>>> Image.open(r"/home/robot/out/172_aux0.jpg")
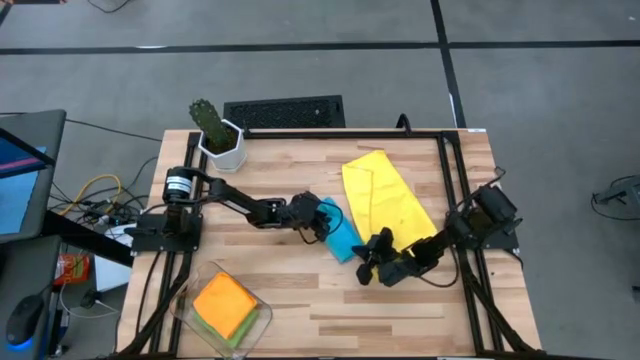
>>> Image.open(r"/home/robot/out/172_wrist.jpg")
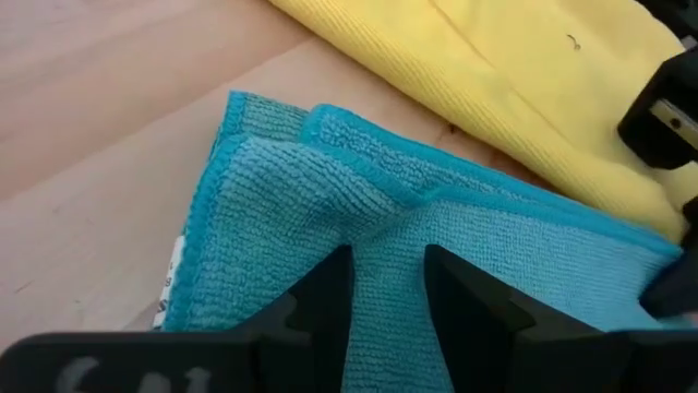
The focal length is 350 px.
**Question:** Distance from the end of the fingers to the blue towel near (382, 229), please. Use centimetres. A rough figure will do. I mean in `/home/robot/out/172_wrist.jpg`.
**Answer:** 1 cm

